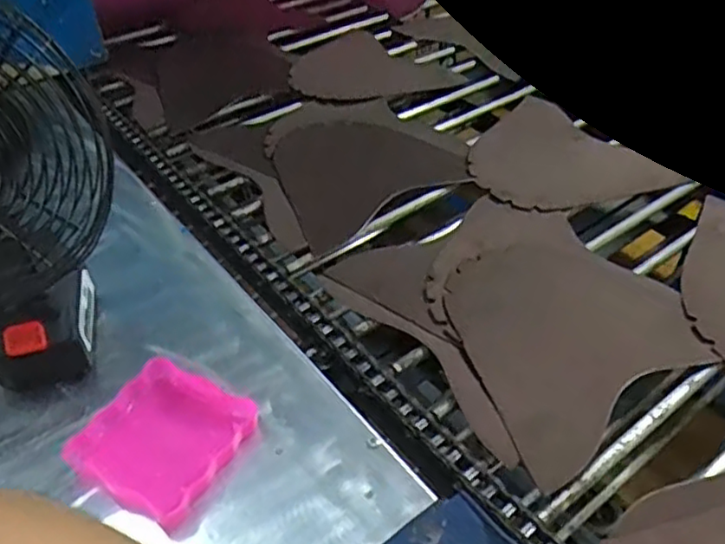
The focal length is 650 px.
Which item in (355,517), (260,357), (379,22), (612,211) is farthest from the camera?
(379,22)

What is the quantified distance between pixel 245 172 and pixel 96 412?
386mm

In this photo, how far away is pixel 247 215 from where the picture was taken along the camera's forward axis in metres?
0.746

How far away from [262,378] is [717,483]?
36.2 centimetres

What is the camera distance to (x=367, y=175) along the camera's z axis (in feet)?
2.865

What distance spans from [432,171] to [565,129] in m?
0.181

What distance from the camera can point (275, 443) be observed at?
1.639 ft

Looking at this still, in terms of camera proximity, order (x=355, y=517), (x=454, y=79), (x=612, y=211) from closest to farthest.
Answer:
(x=355, y=517), (x=612, y=211), (x=454, y=79)

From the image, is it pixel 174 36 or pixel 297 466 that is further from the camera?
pixel 174 36

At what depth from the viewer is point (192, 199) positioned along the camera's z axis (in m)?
0.758

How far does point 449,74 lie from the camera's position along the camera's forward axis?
101.9cm

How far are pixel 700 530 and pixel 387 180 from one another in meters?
0.559

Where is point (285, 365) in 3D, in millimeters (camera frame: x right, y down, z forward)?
(-66, 80, 557)

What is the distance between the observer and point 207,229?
717 millimetres

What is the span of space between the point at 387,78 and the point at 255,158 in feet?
0.979

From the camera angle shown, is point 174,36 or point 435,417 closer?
point 435,417

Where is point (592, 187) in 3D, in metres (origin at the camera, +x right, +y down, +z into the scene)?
(0.303, -0.111, 0.858)

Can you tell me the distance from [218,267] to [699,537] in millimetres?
470

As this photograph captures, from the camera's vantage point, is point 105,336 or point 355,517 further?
point 105,336

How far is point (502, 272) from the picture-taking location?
65.4 centimetres

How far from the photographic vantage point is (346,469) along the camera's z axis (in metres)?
0.485

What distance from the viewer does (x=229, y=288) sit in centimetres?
62.7

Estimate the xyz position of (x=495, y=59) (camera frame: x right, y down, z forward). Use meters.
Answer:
(0.221, -0.352, 1.080)
